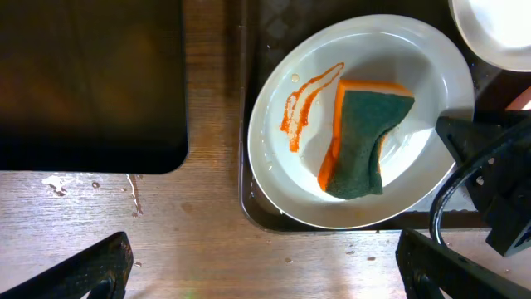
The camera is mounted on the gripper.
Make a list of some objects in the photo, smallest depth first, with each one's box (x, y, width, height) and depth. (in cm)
1. dark rectangular tray: [239, 0, 292, 233], 20.0 cm
2. green and orange sponge: [318, 80, 96, 119], 20.4 cm
3. dark rectangular tray: [0, 0, 188, 174], 20.6 cm
4. white plate: [449, 0, 82, 71], 20.9 cm
5. white plate: [248, 15, 226, 213], 21.4 cm

